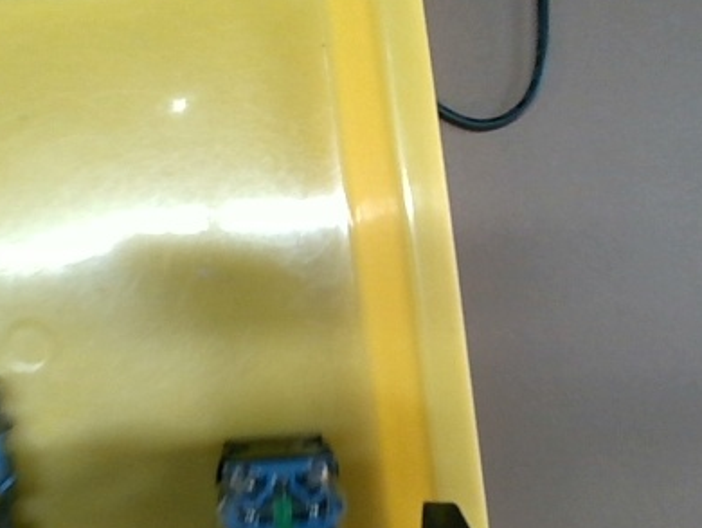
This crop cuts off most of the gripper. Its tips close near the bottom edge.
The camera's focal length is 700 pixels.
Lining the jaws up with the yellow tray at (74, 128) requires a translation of 0.051 m to the left and 0.096 m up.
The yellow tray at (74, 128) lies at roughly 0.222 m from the camera.
